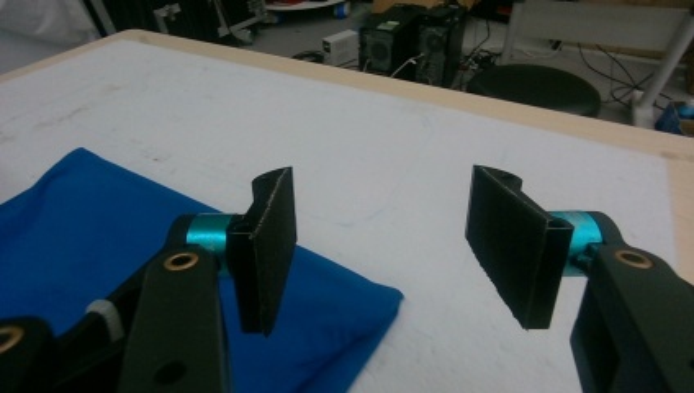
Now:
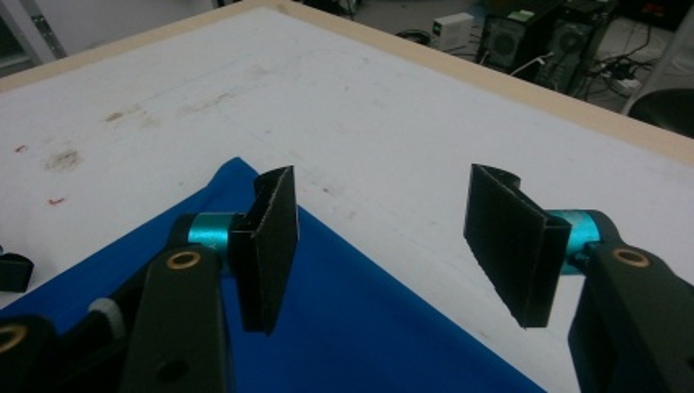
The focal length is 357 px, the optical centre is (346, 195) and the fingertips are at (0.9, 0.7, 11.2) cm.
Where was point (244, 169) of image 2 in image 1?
[87, 155]
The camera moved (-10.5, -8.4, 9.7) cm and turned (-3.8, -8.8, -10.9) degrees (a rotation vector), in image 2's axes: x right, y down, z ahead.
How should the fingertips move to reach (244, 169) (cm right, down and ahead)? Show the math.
Match in image 1: (87, 155)
Lens distortion: small
Without the rotation = (87, 155) rotated by (3.8, 8.8, 10.9) degrees = (173, 96)
Parallax in y = 96 − 169 = -73 px
Pixels from centre = 96 − 195 = -99 px
Depth = (focal length × move down − pixels from centre × move ahead) / parallax = (357 × (-8.4) − (-99) × 9.7) / (-73) = (-2998.8 − (-960.3)) / (-73) = -2038.5 / (-73) = 27.9 cm
Right of the camera = (x − centre x) × depth / focal length = (244 − 346) × 27.9 / 357 = -8.0 cm
Down from the camera = (y − centre y) × depth / focal length = (169 − 195) × 27.9 / 357 = -2.0 cm
Offset = (right, down, depth) − fingertips = (-8.0, -2.0, 27.9) − (0.9, 0.7, 11.2) = (-8.9, -2.7, 16.7) cm
Between the fingers? no
